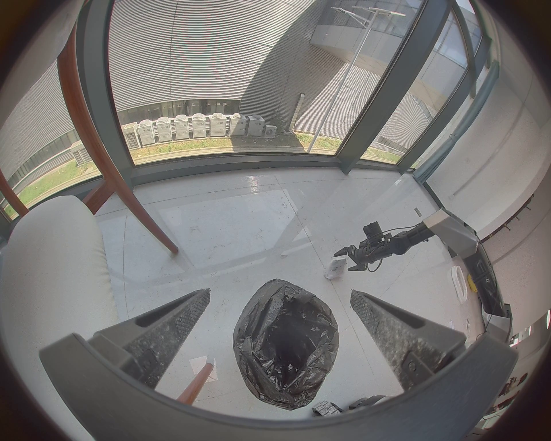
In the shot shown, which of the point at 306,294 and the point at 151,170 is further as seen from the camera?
the point at 151,170

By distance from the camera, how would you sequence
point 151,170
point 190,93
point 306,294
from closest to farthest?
point 306,294 < point 190,93 < point 151,170

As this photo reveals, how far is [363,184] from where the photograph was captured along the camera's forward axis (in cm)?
115.9

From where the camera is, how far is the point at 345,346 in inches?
18.13

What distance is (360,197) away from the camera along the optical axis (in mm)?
1031

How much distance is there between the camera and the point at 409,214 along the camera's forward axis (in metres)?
1.213

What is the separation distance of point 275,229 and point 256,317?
44.0 cm

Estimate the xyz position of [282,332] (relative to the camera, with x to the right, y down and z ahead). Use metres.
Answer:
(0.018, 0.295, 0.339)

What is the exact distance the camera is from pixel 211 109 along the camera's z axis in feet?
1.785

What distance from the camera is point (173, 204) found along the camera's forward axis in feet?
1.905

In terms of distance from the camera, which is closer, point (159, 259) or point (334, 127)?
point (159, 259)

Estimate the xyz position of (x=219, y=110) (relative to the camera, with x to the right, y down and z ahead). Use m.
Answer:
(-0.256, -0.502, 0.564)

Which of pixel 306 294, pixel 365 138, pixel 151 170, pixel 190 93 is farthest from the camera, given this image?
pixel 365 138

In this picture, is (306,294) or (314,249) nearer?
(306,294)

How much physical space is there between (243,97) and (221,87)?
0.113 meters

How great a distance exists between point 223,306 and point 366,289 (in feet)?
2.156

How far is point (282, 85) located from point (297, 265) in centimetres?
83.6

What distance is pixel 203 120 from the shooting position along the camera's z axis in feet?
1.861

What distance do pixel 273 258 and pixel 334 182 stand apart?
751 millimetres

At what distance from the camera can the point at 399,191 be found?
1.400 m

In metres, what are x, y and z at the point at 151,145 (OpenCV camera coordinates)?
(-0.587, -0.356, 0.534)

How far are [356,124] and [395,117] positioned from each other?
569mm

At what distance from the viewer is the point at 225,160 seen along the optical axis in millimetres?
733
